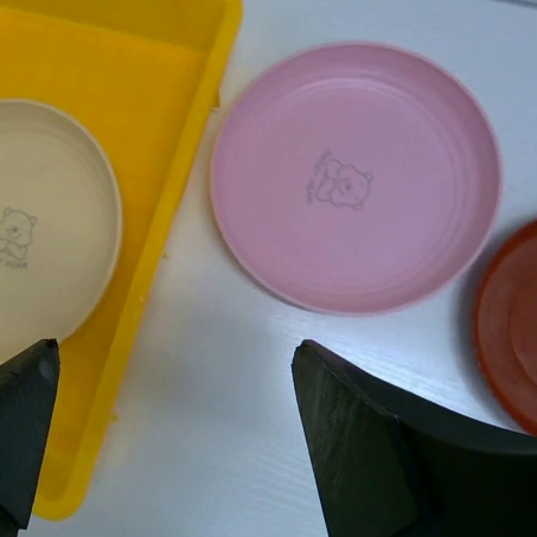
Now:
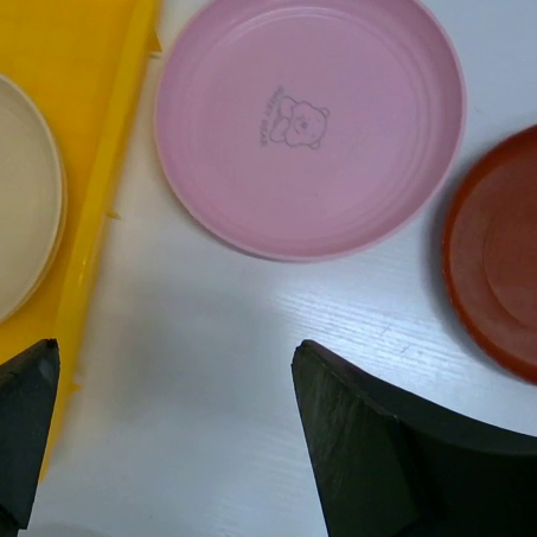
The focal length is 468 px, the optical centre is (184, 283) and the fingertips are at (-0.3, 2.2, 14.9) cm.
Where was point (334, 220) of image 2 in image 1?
[371, 279]
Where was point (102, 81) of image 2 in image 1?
[163, 128]
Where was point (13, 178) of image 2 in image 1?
[71, 213]
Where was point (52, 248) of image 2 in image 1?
[106, 283]
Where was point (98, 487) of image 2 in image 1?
[124, 515]
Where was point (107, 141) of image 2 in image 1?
[173, 190]
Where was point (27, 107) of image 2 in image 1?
[93, 148]
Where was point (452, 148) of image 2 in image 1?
[488, 222]
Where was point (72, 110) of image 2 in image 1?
[132, 154]
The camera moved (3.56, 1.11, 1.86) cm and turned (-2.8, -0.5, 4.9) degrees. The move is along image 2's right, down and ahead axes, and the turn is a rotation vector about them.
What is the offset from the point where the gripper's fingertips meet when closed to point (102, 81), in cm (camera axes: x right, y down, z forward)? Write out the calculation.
Match in image 1: (163, 128)
Lens distortion: small
Corrected for the turn = (163, 128) rotated by (2.8, 0.5, -4.9) degrees = (152, 105)
Disparity in x = 152 − 102 = 50 px
Pixels from centre = 152 − 184 = -32 px
Depth = (focal length × move right − pixels from centre × move ahead) ÷ disparity = (468 × 3.56 − (-32) × 1.86) ÷ 50 = (1666.08 − (-59.52)) ÷ 50 = 1725.6 ÷ 50 = 34.5 cm
Right of the camera ≈ -6.1 cm
Down from the camera ≈ -15.1 cm
From the fingertips = (right, down, depth) − fingertips = (-6.1, -15.1, 34.5) − (-0.3, 2.2, 14.9) = (-5.8, -17.3, 19.6) cm
Would closing now pinch that exact spot? no
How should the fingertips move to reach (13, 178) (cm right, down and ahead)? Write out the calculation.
Match in image 1: (71, 213)
Lens distortion: small
Corrected for the turn = (71, 213) rotated by (2.8, 0.5, -4.9) degrees = (68, 199)
Disparity in x = 68 − 13 = 55 px
Pixels from centre = 68 − 184 = -116 px
Depth = (focal length × move right − pixels from centre × move ahead) ÷ disparity = (468 × 3.56 − (-116) × 1.86) ÷ 55 = (1666.08 − (-215.76)) ÷ 55 = 1881.84 ÷ 55 = 34.2 cm
Right of the camera = (x − centre x) × depth ÷ focal length = (13 − 184) × 34.2 ÷ 468 = -12.5 cm
Down from the camera = (y − centre y) × depth ÷ focal length = (178 − 283) × 34.2 ÷ 468 = -7.7 cm
From the fingertips = (right, down, depth) − fingertips = (-12.5, -7.7, 34.2) − (-0.3, 2.2, 14.9) = (-12.2, -9.9, 19.3) cm
Would closing now pinch that exact spot? no
